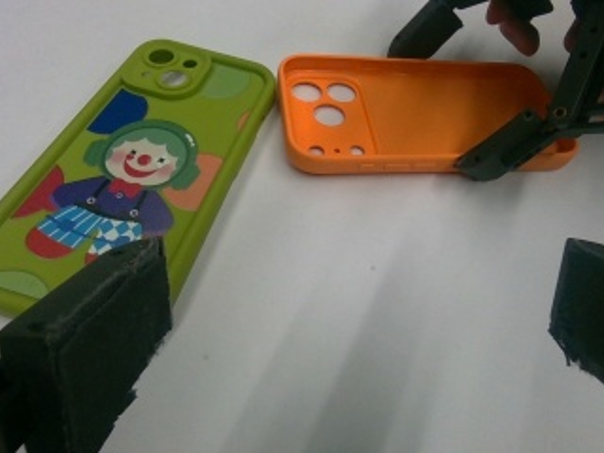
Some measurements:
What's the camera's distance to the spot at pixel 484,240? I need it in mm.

181 mm

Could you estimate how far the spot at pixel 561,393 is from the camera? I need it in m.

0.147 m

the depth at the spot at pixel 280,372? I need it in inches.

5.7 in

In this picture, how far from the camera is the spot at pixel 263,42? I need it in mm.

246 mm

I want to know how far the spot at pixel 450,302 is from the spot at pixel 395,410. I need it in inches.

1.9 in

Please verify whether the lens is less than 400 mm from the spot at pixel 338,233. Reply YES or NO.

YES

